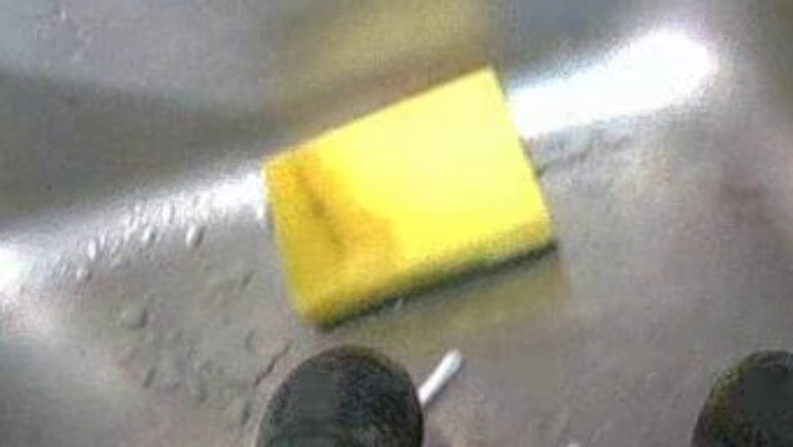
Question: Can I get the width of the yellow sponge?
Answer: My estimate is 9.0 centimeters.

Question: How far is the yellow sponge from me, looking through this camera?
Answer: Roughly 30.8 centimeters.

